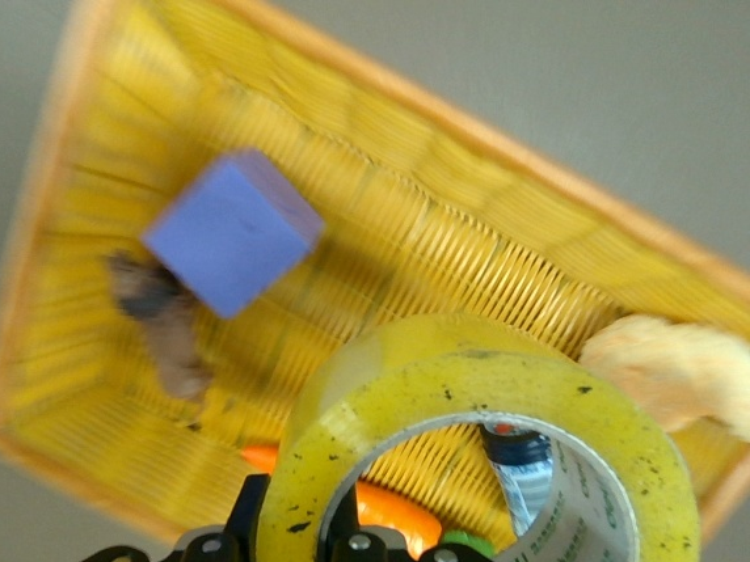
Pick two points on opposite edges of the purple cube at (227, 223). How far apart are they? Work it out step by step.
Physical size: about 6.0 cm
Edges: (190, 186), (280, 275)
Size in pixels = sqrt((280 - 190)^2 + (275 - 186)^2) = 127 px
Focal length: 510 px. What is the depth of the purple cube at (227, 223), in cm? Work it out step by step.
Depth = focal length * physical size / size in pixels = 510 * 6.0 / 127 = 24.1 cm
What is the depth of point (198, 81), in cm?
28.0
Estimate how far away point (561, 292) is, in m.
0.299
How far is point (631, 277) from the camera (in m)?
0.260
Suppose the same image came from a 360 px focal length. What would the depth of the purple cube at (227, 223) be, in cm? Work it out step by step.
Depth = focal length * physical size / size in pixels = 360 * 6.0 / 127 = 17.0 cm
